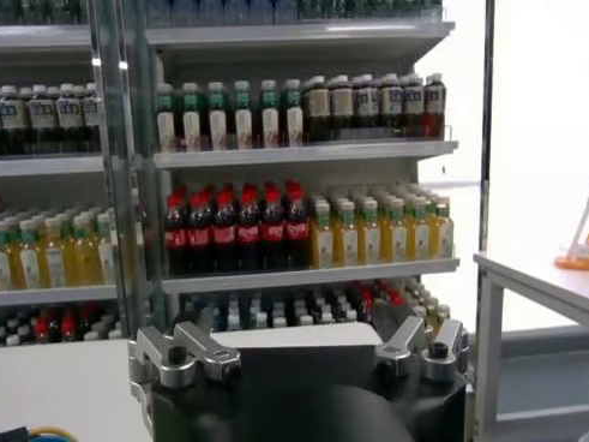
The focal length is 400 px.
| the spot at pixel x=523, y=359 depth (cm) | 191 |
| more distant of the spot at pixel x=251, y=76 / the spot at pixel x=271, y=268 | spot at pixel x=251, y=76 |
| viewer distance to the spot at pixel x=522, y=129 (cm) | 167 |
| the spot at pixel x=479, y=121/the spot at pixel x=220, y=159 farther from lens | spot at pixel x=479, y=121 |
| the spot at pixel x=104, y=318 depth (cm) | 123 |
